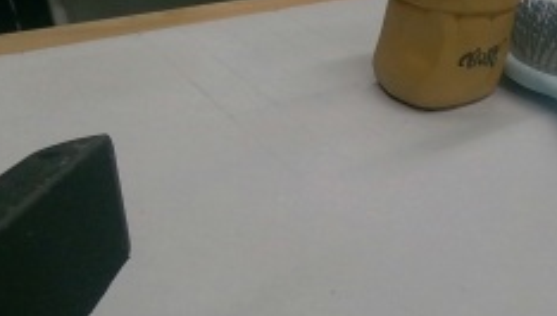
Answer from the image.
1. Depth-wise, the cup @ 446,29 or the point at 22,5: which comes first? Answer in JSON.
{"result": "cup @ 446,29"}
2. How far away from the viewer does the point at 236,136 sit in centimetres? Round it. Answer in JSON.
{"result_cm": 28}
3. How far is the cup @ 446,29 away from the point at 191,243 in centimetres? Round it. Answer in JSON.
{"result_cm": 18}
4. Tell me the distance from the viewpoint to the point at 467,177. Report lengths in centimetres. Round it. Answer in JSON.
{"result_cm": 25}
5. How much distance separates the camera from the point at 191,243 in centimetres? Round it. Answer in JSON.
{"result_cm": 21}
6. How much distance separates the camera from the point at 467,146 in centimetres? Round it. Answer in JSON.
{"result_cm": 28}
7. I'm checking: the point at 301,17 further than 88 cm from the camera? Answer in JSON.
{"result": false}
